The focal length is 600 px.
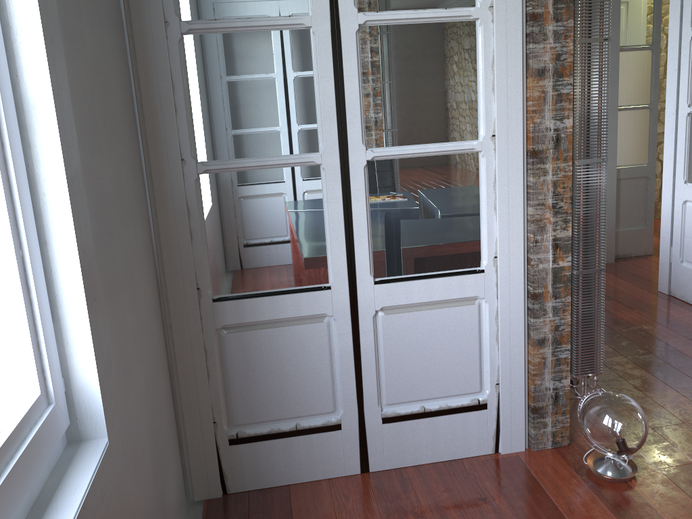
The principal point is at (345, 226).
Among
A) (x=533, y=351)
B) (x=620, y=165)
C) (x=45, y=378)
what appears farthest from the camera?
(x=620, y=165)

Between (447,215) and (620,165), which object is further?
(620,165)

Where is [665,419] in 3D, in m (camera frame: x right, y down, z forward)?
(1.30, 0.78, 2.42)

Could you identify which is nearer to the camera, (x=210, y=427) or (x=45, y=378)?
(x=45, y=378)

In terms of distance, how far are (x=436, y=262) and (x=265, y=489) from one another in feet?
3.34

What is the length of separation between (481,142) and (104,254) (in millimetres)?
1262

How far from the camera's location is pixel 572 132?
205 cm

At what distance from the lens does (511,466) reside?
218cm

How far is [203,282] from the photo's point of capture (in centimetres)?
198

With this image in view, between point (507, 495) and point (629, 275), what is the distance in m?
2.75

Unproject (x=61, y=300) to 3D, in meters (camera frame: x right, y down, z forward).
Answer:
(-0.56, 0.15, 1.19)

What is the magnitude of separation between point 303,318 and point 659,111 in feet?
16.8

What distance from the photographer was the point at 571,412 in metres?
2.52

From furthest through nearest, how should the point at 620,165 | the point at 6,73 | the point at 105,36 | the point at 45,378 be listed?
the point at 620,165 → the point at 105,36 → the point at 45,378 → the point at 6,73

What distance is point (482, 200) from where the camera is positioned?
6.83 ft

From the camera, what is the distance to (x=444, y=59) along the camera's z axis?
1.97 m

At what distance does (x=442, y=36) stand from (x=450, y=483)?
154 cm

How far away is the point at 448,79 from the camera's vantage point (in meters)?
1.99

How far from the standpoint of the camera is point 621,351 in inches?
121

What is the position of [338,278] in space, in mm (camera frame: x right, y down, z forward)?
(-24, 178, 2045)

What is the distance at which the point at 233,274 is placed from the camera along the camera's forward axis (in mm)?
2003

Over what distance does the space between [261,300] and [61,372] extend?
0.86m

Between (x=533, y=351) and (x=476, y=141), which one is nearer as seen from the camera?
(x=476, y=141)
